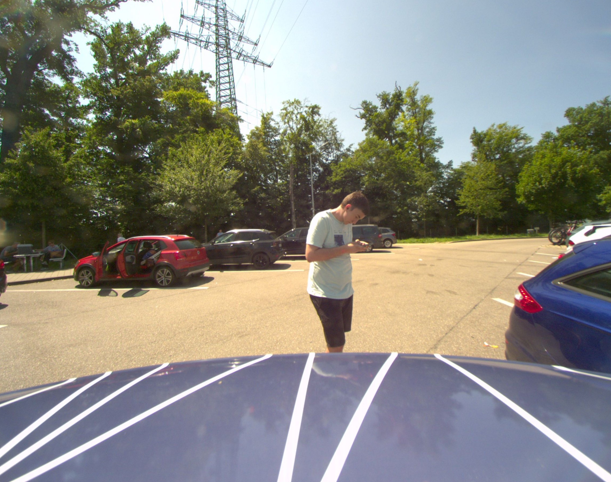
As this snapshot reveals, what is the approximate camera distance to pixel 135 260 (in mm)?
7299

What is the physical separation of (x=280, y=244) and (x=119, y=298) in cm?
561

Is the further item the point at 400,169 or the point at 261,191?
the point at 400,169

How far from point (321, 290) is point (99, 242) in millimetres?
22992

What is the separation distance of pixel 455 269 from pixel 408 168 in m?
23.2

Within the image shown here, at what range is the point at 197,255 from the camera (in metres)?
7.71

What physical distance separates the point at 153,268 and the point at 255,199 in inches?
651

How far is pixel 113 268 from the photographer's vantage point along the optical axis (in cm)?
752

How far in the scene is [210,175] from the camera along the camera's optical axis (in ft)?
60.8

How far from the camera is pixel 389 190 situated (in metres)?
27.0

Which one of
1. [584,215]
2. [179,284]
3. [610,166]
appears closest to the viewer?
[179,284]

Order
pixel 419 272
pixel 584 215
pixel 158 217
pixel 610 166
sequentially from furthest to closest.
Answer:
pixel 610 166 > pixel 584 215 > pixel 158 217 > pixel 419 272

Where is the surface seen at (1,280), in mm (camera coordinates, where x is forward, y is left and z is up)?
(5859, 6955, -881)

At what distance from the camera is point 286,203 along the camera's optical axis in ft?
93.3

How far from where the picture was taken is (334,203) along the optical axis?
2611 centimetres

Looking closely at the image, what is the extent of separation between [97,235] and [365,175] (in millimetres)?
26774

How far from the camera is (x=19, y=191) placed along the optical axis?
1246 cm

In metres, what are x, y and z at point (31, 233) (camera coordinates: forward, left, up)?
(16.91, 18.25, 0.52)

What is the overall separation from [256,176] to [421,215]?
19.2 meters

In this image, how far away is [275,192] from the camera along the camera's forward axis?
79.7 ft

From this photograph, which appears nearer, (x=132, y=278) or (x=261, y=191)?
(x=132, y=278)

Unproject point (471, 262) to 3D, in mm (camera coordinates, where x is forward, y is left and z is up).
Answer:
(10410, -7226, -930)

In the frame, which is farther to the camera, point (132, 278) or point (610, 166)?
point (610, 166)
